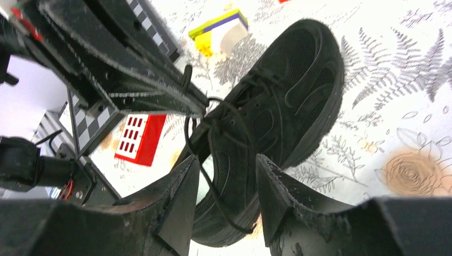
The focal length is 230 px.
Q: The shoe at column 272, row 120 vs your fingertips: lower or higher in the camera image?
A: Higher.
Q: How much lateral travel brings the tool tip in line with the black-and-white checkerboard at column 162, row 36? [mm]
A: 127 mm to the left.
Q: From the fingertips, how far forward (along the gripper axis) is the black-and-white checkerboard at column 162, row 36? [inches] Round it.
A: Around 14 in.
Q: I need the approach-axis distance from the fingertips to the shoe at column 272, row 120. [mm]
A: Around 67 mm.
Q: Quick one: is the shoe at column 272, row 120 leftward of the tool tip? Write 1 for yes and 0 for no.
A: 0
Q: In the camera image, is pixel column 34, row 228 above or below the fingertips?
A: Below.
